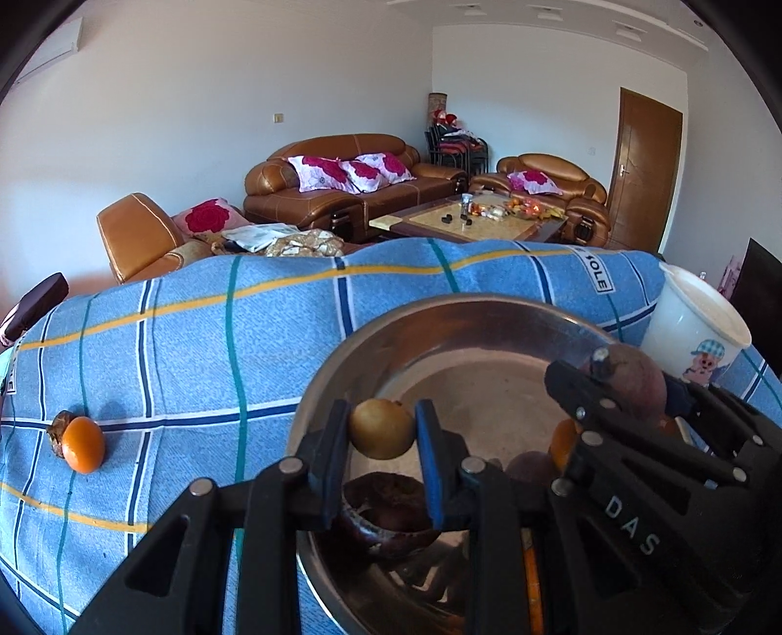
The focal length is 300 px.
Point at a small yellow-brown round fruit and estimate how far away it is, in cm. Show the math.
Pixel: (381, 429)
Edges: (382, 398), (382, 460)
Apparent span = 460 - 398 = 62 px
Physical span ≈ 2.3 cm
Depth = focal length · physical span / apparent span = 300 · 2.3 / 62 = 11.1 cm
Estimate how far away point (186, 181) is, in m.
1.68
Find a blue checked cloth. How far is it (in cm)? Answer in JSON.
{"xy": [196, 342], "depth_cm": 17.3}
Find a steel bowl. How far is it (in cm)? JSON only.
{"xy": [440, 318], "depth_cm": 18.8}
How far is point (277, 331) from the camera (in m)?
0.18
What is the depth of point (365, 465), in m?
0.14
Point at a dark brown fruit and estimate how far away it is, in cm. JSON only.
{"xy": [386, 518], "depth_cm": 9.4}
